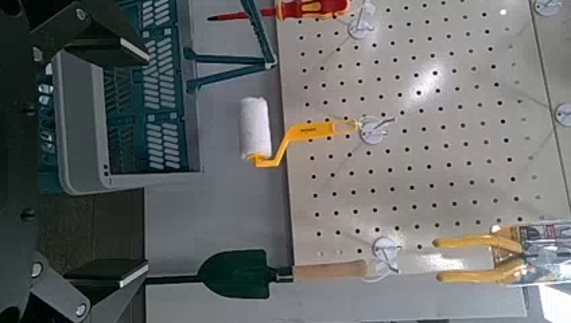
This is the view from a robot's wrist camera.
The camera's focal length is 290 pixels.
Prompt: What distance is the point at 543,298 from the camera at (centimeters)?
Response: Roughly 43.8 centimeters.

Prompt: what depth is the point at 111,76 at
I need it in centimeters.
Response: Roughly 40.7 centimeters.

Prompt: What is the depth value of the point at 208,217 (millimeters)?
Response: Roughly 492 millimeters.

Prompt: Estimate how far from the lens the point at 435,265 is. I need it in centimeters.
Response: Roughly 41.9 centimeters.

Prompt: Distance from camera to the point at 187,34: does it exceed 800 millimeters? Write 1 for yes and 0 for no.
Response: 0

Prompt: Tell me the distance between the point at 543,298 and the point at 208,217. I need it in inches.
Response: Roughly 21.1 inches.

